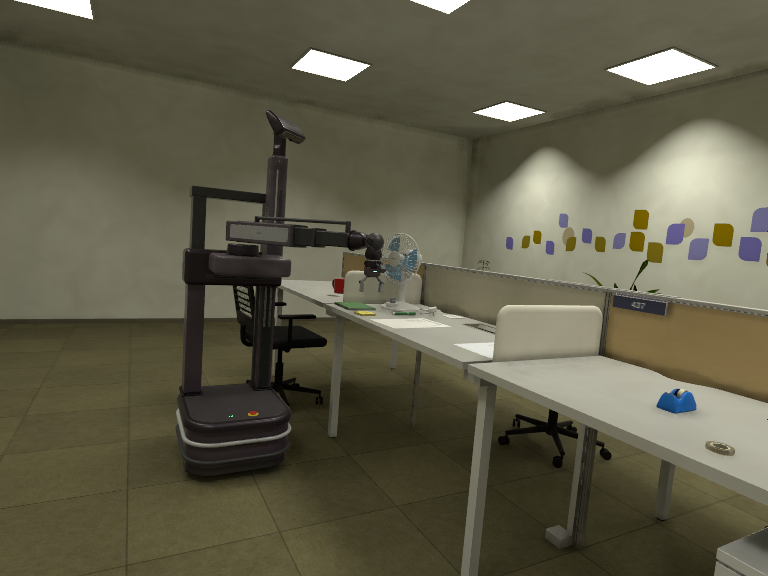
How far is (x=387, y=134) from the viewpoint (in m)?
6.442

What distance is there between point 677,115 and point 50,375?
5.602 meters

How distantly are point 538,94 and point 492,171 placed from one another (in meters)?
1.870

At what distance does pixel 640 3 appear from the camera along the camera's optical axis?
2995 millimetres

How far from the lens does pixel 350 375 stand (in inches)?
153.15

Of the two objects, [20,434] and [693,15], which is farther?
[693,15]

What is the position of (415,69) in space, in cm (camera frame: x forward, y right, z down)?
(442.9, 29.1, -201.9)

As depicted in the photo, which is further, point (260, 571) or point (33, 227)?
point (33, 227)

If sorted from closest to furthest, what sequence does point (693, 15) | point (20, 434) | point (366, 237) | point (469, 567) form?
1. point (469, 567)
2. point (366, 237)
3. point (20, 434)
4. point (693, 15)

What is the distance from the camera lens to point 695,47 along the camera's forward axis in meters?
3.540

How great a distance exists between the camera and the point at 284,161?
2329 mm

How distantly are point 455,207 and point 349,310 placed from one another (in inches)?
199.43

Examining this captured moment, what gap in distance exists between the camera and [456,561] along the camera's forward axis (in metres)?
1.690

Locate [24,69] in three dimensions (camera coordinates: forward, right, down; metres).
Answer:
(4.593, -3.445, -2.094)

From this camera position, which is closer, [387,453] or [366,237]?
[366,237]

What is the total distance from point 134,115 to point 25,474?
4.148m

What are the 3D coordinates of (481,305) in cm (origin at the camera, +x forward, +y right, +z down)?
(235.5, 47.9, 8.6)

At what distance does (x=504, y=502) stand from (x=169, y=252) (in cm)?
459.2

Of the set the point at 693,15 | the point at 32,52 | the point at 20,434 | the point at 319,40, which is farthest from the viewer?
the point at 32,52

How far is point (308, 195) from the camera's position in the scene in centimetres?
603.9

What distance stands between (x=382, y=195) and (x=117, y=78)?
3.277 meters

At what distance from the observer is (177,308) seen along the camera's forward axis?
548.6 cm

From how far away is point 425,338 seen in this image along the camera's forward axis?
1.802 metres
